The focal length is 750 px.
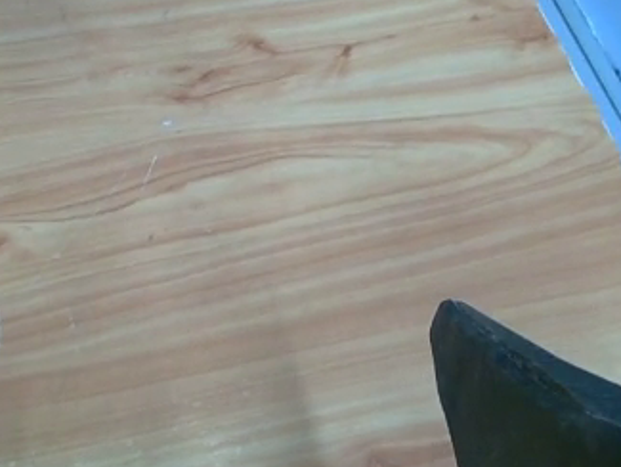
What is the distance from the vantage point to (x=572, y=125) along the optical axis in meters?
0.335

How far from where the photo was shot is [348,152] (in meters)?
0.310

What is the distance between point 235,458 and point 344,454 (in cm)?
3.7

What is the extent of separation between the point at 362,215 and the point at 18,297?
0.134 metres

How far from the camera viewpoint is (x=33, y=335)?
0.837 ft

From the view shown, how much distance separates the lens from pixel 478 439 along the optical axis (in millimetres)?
126

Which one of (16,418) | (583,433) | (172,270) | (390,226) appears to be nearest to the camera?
(583,433)

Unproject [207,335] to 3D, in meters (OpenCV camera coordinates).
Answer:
(-0.037, 0.037, 0.266)

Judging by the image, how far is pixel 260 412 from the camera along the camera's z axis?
257 millimetres

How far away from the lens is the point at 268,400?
0.259 metres

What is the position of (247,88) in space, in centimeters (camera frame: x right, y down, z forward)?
(-2.7, -6.2, 31.7)

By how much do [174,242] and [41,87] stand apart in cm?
9.1

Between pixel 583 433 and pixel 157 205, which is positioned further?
pixel 157 205

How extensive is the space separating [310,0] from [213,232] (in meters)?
0.129

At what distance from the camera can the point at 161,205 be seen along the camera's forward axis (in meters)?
0.286

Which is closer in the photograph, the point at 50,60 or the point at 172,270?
the point at 172,270

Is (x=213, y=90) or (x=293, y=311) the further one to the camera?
(x=213, y=90)

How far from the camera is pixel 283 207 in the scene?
294mm

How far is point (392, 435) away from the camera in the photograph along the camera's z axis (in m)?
0.261

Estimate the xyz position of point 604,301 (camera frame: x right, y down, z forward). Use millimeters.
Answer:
(113, 26, 298)

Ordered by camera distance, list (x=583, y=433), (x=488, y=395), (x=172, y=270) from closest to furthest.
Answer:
(x=583, y=433)
(x=488, y=395)
(x=172, y=270)

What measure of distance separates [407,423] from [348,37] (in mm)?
173

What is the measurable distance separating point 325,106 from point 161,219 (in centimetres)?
8.8
